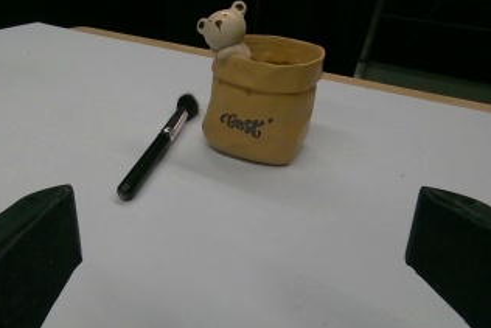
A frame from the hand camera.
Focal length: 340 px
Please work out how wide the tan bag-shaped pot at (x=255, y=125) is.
7.3 centimetres

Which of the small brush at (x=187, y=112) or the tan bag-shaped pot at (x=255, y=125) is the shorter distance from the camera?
the tan bag-shaped pot

